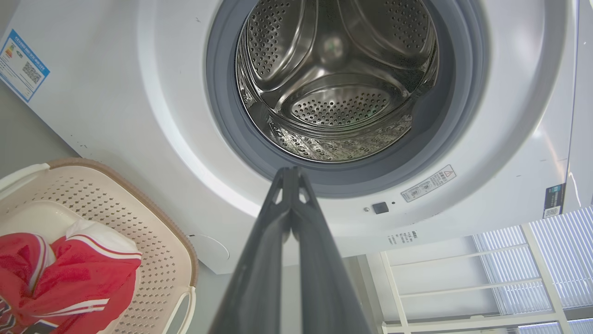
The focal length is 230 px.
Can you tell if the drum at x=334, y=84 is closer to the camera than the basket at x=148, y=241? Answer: No
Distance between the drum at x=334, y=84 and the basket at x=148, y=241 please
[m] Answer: About 0.600 m
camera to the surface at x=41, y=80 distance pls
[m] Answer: About 0.334 m
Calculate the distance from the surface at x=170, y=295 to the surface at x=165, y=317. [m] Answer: About 0.039 m
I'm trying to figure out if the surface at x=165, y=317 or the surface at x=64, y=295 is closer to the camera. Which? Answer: The surface at x=64, y=295
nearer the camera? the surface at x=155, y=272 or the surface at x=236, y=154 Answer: The surface at x=236, y=154
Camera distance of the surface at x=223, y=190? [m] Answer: About 0.417 m
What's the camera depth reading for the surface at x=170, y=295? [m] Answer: About 0.409 m
